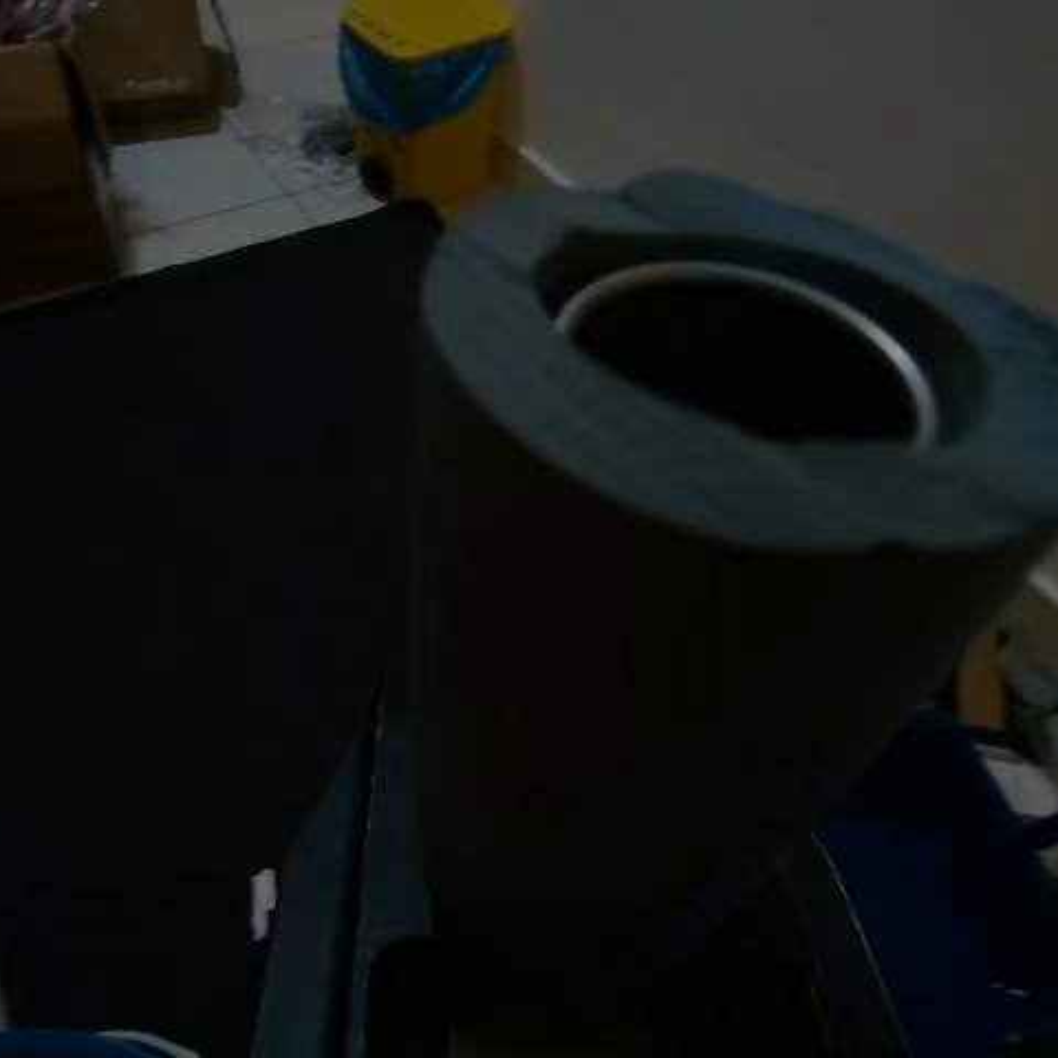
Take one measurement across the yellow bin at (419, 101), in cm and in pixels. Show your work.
Actual span ≈ 21.5 cm
Opposite edges: (349, 101), (497, 101)
Span in the image = 497 - 349 = 148 px
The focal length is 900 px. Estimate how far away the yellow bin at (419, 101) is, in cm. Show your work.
Depth = focal length * actual span / span in the image = 900 * 21.5 / 148 = 130.7 cm
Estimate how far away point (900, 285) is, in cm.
5.7
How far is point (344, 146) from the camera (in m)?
1.46
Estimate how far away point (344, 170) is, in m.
1.43
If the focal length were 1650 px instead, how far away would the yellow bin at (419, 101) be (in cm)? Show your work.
Depth = focal length * actual span / span in the image = 1650 * 21.5 / 148 = 239.7 cm
